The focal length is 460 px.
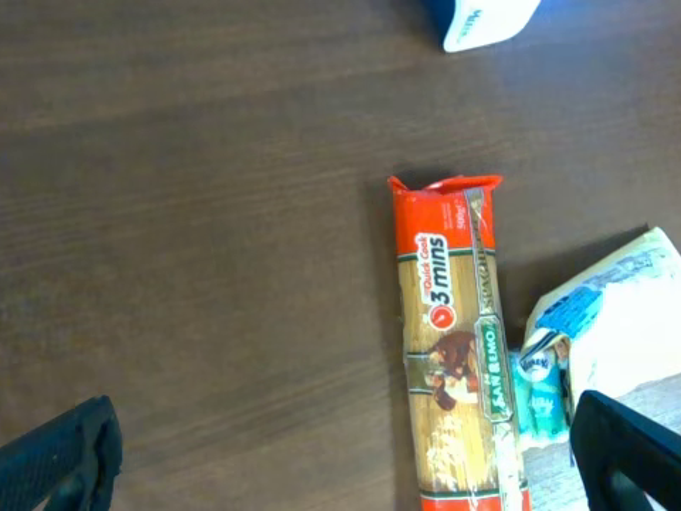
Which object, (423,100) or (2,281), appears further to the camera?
(423,100)

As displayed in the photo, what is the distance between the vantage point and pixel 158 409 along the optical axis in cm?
34.5

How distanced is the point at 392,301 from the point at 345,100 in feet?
0.600

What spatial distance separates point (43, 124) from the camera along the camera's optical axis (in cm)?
36.5

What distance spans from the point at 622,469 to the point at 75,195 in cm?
38.9

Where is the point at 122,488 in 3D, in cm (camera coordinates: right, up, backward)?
(-15.7, -16.9, -33.2)

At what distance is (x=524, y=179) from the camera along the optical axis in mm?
428

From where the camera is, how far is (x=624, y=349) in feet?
1.166

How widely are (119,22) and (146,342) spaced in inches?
10.56

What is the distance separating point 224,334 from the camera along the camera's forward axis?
36.2 centimetres

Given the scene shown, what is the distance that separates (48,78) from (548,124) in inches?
17.41

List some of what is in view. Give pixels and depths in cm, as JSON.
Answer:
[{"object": "pale packet", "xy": [639, 325], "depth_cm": 36.0}, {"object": "pasta packet", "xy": [463, 341], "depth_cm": 35.3}]

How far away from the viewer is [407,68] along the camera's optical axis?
1.397 feet

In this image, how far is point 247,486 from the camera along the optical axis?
34.6 centimetres

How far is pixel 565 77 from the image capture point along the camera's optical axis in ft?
1.490

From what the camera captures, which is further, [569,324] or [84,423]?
[569,324]

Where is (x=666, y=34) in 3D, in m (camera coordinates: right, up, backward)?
(0.351, 0.238, -0.485)
